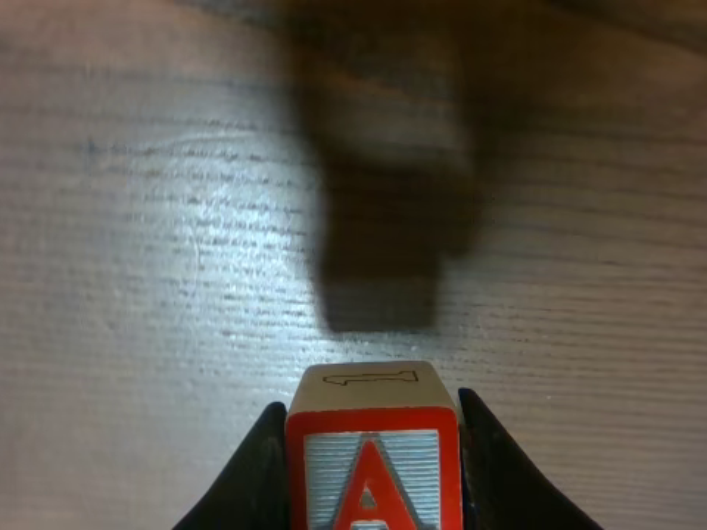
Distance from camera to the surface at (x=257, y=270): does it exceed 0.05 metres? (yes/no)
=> yes
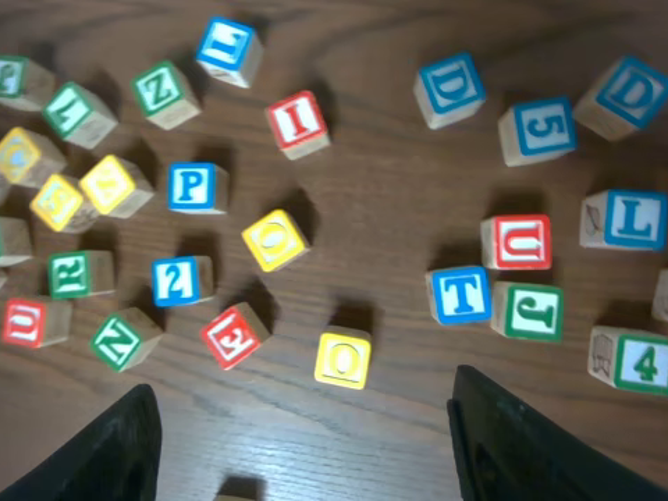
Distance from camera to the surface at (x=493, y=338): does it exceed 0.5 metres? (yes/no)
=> no
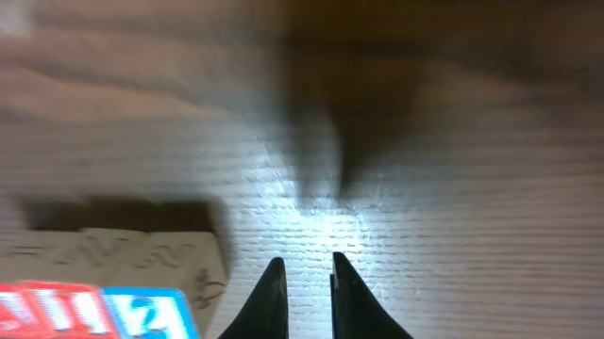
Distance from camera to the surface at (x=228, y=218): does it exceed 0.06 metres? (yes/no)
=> yes
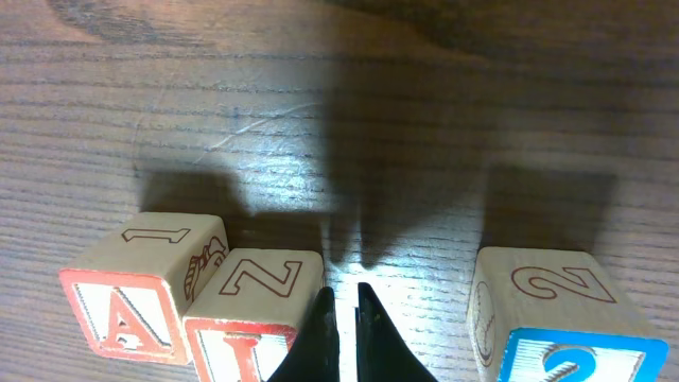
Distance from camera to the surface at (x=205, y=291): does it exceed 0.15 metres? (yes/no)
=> no
